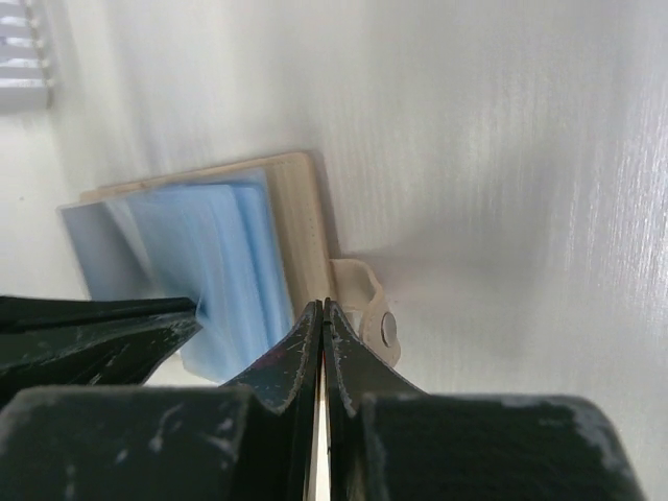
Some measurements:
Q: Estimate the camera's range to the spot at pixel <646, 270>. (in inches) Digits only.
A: 4.2
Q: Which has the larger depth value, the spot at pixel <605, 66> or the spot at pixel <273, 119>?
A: spot at pixel <273, 119>
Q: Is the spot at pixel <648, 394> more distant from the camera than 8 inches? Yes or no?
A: No
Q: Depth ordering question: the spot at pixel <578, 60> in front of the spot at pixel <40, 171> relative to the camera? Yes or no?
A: Yes
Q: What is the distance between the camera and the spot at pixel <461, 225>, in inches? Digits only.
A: 5.1
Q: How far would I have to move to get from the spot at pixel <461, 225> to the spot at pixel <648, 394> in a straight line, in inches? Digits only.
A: 2.8
